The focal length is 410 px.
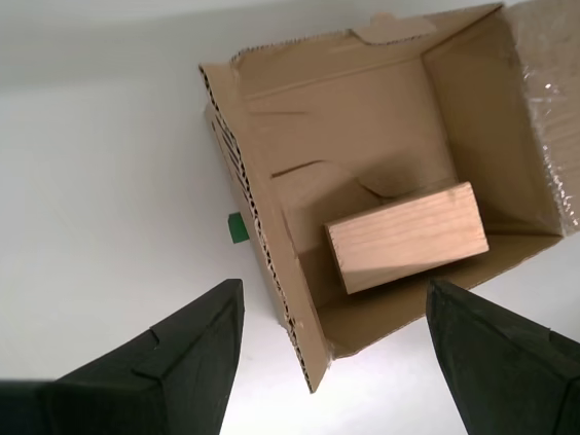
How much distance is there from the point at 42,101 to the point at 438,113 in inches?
13.78

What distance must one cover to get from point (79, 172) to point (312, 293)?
211mm

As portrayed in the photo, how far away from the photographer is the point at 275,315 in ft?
1.152

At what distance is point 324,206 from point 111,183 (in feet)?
0.579

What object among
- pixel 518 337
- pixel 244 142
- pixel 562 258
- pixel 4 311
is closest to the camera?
pixel 518 337

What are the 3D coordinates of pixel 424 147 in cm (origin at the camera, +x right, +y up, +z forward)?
(13.4, 7.0, 40.4)

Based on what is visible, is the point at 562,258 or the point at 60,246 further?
the point at 562,258

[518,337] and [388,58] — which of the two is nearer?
[518,337]

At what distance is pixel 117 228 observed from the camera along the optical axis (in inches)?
12.22

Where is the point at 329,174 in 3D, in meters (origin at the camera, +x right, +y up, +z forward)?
(0.036, 0.039, 0.368)

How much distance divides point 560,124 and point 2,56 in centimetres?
41.5

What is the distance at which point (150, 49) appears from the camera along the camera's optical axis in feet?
1.059

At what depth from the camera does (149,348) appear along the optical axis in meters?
0.069

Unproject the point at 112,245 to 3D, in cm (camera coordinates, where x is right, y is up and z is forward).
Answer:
(-13.5, -2.1, 30.9)

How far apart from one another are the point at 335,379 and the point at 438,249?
6.05 inches

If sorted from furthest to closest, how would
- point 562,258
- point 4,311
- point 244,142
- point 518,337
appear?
point 562,258 > point 4,311 > point 244,142 > point 518,337

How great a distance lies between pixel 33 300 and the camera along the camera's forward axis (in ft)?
0.951

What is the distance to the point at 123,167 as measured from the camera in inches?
12.32

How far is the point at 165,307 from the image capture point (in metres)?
0.320

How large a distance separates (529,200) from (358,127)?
0.163m

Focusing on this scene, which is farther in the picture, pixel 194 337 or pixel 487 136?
pixel 487 136

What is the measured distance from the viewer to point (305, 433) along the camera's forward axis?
1.179ft

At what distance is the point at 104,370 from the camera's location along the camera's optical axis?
61 millimetres
